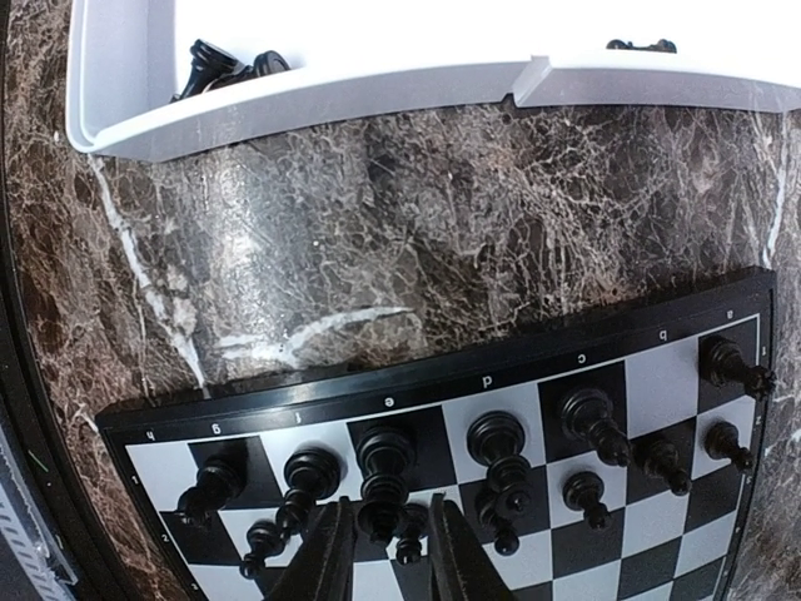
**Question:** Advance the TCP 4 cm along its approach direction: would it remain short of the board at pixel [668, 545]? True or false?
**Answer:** False.

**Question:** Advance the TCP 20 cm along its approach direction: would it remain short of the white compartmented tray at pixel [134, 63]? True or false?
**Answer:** False.

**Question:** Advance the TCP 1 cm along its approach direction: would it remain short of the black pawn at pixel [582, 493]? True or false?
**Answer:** True.

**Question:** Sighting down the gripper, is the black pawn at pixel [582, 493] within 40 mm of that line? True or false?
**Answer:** False.

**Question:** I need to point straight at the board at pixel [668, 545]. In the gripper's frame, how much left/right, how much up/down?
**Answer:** Right: 0.124 m, down: 0.071 m.

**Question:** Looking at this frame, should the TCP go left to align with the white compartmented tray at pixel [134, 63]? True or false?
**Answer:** True.

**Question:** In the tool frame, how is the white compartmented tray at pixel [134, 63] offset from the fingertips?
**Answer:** Left: 0.093 m, up: 0.113 m, forward: 0.083 m.

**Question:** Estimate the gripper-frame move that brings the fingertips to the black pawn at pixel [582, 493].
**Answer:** Right: 0.068 m, down: 0.030 m, forward: 0.027 m.

